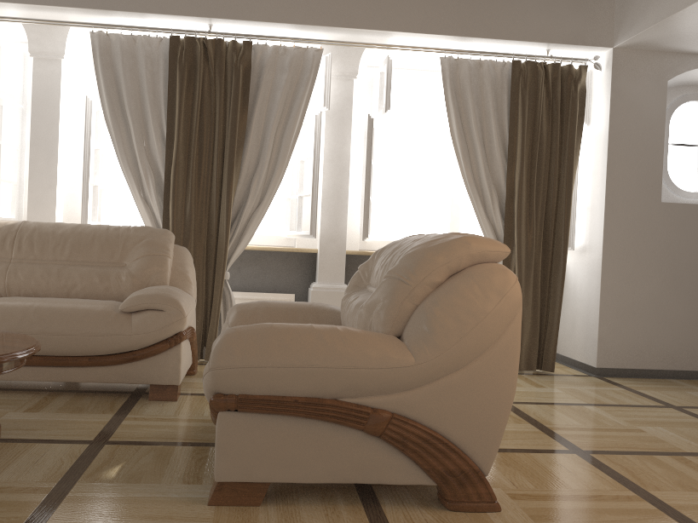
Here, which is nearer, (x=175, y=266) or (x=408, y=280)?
(x=408, y=280)

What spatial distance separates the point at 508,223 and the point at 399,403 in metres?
3.20

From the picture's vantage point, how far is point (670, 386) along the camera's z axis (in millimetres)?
5081

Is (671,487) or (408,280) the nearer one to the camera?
(408,280)

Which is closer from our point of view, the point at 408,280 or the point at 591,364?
the point at 408,280

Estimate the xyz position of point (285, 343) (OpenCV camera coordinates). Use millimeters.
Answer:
(-199, 259, 2374)

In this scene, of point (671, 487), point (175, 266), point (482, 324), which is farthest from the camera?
point (175, 266)

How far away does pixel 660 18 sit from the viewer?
4.70 m

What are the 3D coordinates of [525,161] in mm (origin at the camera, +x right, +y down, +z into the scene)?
(1240, -705, 5344)

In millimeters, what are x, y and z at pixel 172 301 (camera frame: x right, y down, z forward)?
(-898, 206, 3827)

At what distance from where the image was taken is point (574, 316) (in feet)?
18.9

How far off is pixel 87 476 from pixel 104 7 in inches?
134

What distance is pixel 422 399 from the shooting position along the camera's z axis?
7.92 ft

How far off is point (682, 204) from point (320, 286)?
8.66 feet

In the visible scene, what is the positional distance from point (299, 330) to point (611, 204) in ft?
11.7

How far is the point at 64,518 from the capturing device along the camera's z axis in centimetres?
219

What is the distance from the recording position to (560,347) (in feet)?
19.7

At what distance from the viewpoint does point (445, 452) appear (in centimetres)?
241

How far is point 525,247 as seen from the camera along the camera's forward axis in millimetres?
5323

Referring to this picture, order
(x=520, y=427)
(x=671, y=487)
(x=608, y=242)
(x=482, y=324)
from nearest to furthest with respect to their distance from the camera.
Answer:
(x=482, y=324) → (x=671, y=487) → (x=520, y=427) → (x=608, y=242)

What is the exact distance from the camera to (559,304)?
5361mm

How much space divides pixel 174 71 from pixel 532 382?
3154 mm

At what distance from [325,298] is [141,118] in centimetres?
183
